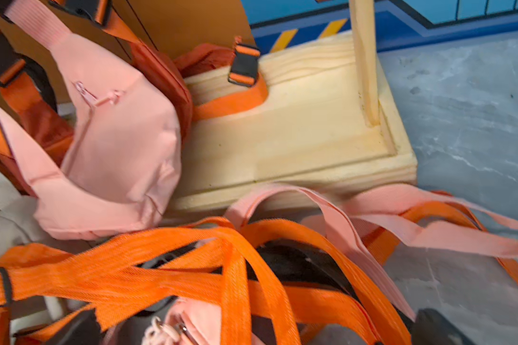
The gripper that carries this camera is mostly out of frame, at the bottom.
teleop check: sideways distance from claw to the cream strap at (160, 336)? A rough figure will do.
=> The left/right gap between the gripper fingers and the cream strap at (160, 336) measures 82 mm left.
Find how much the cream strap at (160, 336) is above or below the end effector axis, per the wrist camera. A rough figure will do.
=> The up/down offset of the cream strap at (160, 336) from the tool axis, in the gripper's own frame, is 167 mm down.
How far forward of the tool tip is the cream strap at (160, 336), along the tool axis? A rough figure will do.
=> Projected onto the approach axis, the distance from the fingertips to the cream strap at (160, 336) comes to 110 mm.
